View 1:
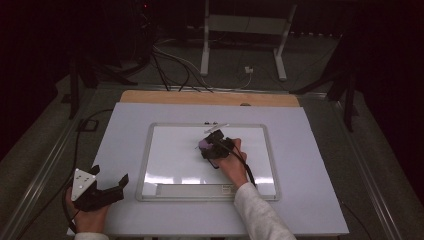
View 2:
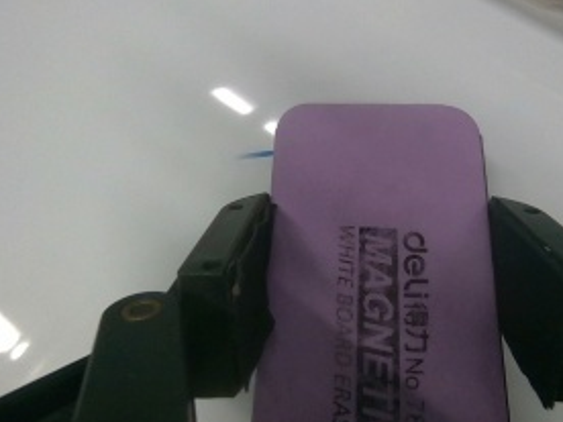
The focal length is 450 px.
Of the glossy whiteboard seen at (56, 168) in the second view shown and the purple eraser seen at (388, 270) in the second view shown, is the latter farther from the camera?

Nope.

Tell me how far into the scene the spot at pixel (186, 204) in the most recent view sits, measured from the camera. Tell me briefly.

About 0.136 meters.

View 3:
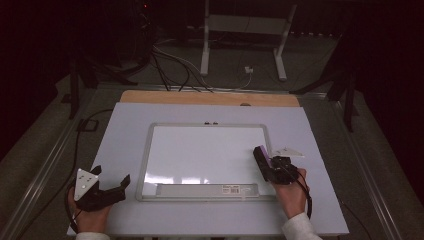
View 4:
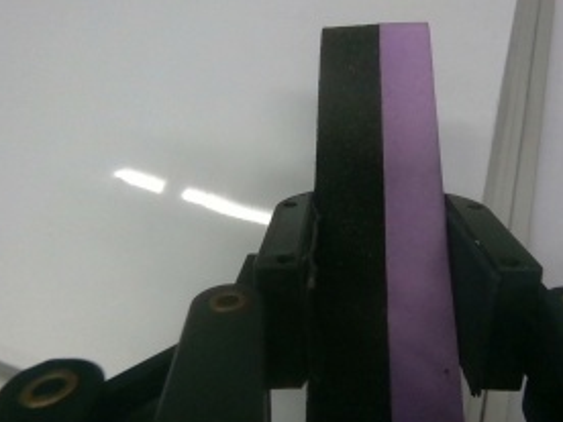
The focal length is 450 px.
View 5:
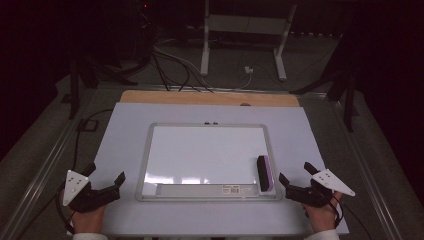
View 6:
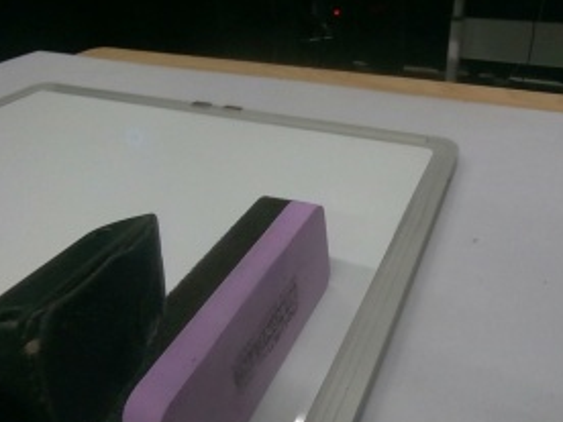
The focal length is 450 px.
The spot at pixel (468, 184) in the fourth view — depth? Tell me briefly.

Roughly 0.161 meters from the viewpoint.

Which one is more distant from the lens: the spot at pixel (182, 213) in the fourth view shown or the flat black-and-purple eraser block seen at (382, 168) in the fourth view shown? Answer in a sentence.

It would be the spot at pixel (182, 213) in the fourth view shown.

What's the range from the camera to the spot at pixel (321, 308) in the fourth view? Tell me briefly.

0.084 meters or so.

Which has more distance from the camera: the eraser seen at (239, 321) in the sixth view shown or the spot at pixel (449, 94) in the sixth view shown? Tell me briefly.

the spot at pixel (449, 94) in the sixth view shown

